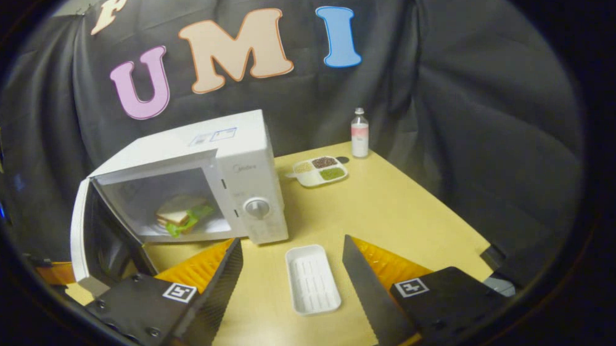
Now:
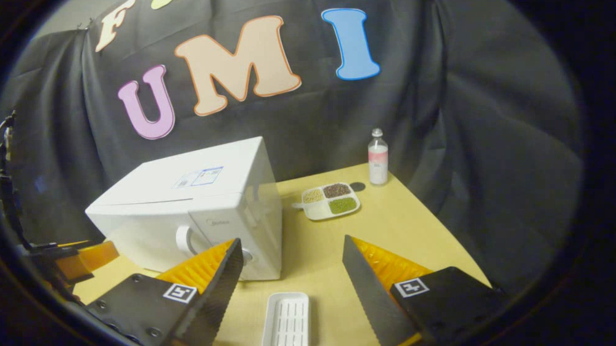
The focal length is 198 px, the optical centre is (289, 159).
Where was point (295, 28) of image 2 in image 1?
[292, 20]
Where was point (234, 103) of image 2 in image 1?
[230, 83]
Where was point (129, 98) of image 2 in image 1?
[122, 78]
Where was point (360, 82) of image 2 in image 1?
[344, 69]
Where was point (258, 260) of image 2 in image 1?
[273, 213]
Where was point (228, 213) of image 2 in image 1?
[256, 157]
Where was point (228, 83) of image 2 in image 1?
[227, 64]
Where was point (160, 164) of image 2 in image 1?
[162, 135]
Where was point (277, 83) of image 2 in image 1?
[272, 66]
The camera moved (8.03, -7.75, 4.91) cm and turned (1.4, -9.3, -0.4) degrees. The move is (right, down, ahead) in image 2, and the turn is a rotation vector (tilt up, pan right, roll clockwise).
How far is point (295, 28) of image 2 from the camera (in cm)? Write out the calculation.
Same point in image 1: (292, 20)
Lens distortion: too large to triangulate
Depth ≈ 48.3 cm
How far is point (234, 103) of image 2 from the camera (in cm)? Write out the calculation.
Same point in image 1: (230, 83)
Lens distortion: too large to triangulate
Depth ≈ 59.7 cm
